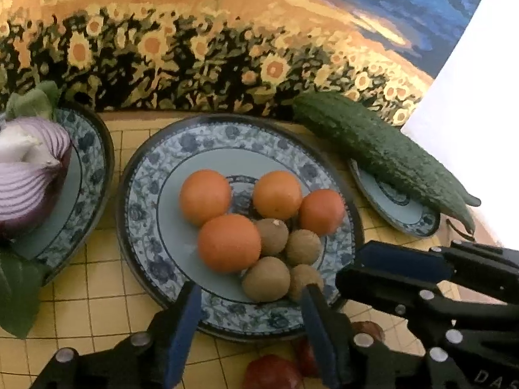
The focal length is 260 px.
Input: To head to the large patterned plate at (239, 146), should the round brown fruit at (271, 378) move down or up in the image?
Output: up
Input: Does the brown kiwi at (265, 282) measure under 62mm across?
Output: yes
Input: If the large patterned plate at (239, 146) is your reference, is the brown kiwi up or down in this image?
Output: down
